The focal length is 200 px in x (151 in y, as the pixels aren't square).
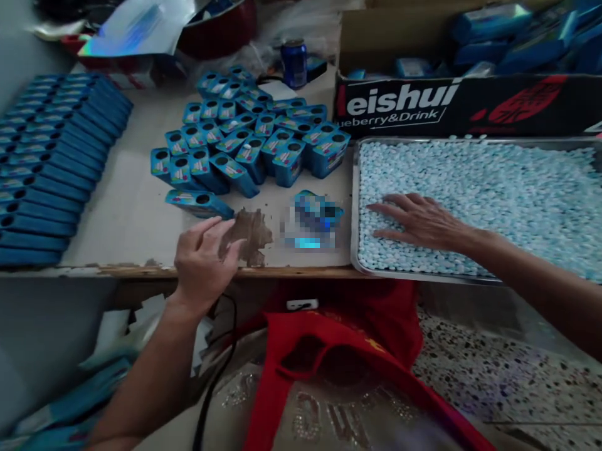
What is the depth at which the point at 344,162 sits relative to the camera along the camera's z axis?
0.456 m

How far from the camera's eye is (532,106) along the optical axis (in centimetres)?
34.7

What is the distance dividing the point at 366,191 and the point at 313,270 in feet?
0.756

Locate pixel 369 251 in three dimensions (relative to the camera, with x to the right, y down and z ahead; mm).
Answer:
(120, 60, 354)

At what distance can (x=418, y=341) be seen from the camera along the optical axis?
1.298 feet

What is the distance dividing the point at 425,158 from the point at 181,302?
1.834 ft

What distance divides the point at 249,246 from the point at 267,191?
0.159 metres

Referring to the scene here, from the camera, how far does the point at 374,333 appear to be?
0.367m

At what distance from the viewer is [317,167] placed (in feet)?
1.319

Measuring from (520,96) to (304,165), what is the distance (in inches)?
14.81

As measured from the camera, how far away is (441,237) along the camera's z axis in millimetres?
307

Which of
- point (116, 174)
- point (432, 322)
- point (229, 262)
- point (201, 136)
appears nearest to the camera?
point (229, 262)

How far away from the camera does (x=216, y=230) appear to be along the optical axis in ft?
0.881

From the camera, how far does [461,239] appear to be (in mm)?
294

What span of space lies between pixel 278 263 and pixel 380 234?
0.197m

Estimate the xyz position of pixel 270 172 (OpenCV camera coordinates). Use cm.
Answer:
(-6.8, -15.8, 44.9)

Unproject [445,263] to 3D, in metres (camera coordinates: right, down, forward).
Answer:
(0.244, 0.085, 0.339)

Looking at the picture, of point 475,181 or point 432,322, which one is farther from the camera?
point 432,322

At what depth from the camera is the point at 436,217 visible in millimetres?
327

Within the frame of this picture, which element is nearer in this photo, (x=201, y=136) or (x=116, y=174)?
(x=201, y=136)

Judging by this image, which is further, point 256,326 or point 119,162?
point 119,162

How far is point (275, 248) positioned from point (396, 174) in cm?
32.3

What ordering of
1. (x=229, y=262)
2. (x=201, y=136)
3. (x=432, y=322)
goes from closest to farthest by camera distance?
1. (x=229, y=262)
2. (x=201, y=136)
3. (x=432, y=322)
